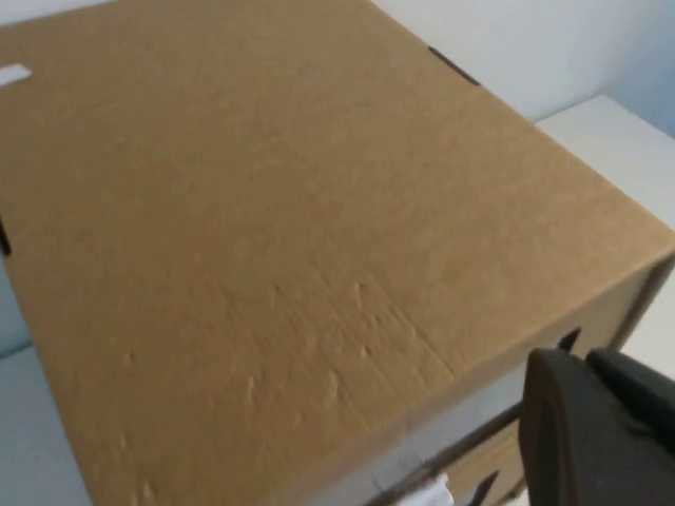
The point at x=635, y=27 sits 808 mm from the camera.
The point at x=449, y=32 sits 637 mm from the camera.
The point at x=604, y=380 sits 103 mm from the camera.
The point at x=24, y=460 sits 499 mm from the camera.
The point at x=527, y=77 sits 755 mm from the camera.
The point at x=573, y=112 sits 856 mm from the camera.
